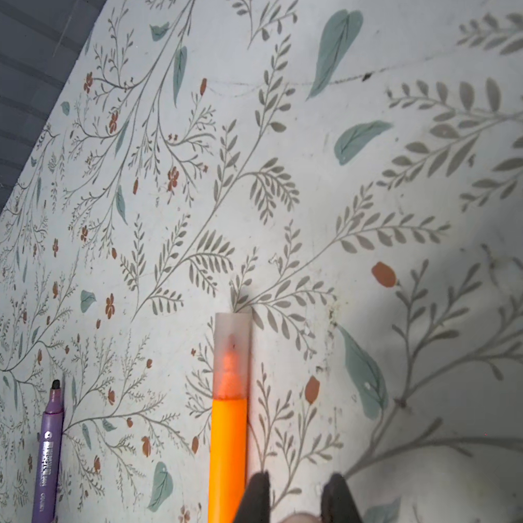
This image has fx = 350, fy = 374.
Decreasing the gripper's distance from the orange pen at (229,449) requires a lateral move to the left.
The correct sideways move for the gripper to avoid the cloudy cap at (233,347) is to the right.
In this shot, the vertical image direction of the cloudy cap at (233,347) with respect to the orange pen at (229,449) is up.
